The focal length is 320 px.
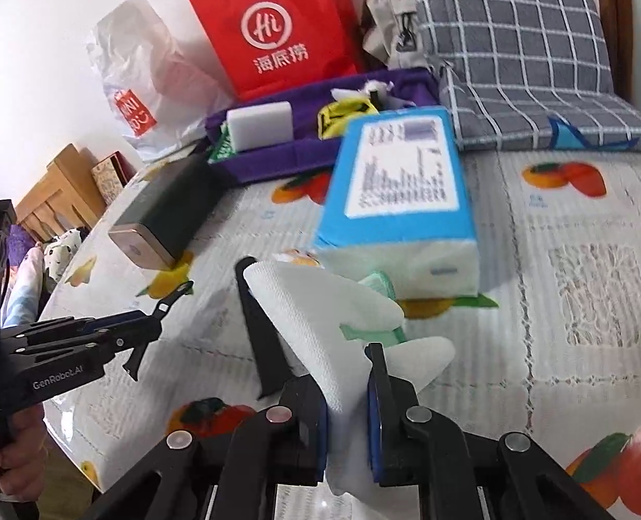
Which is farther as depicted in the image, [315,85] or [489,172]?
[315,85]

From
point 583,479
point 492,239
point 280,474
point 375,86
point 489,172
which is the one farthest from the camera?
point 375,86

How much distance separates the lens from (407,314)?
192 mm

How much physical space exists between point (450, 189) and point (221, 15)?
498 mm

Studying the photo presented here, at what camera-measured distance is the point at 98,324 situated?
189mm

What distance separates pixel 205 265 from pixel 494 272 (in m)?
0.251

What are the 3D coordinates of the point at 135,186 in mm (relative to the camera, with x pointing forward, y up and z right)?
(544, 144, -364)

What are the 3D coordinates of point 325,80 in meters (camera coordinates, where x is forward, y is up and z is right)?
(0.447, 0.281, 0.002)

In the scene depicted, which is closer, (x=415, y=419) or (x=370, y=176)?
(x=415, y=419)

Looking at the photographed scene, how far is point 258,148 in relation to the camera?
399 mm

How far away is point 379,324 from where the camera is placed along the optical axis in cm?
14.1

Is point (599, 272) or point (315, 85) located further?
point (315, 85)

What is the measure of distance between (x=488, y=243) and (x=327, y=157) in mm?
178

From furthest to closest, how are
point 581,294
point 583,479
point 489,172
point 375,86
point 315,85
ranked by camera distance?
1. point 315,85
2. point 375,86
3. point 489,172
4. point 581,294
5. point 583,479

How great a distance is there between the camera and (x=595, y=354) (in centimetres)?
12.7

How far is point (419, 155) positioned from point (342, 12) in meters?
0.373

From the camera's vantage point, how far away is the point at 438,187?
0.569 ft

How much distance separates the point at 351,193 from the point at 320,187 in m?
0.124

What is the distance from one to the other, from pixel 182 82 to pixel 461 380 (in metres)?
0.596

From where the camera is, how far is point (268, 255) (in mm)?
277

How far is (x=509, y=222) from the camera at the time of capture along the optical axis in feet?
0.684

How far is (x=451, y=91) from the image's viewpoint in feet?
0.950

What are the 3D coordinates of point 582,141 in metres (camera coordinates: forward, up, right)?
(0.222, 0.121, 0.253)
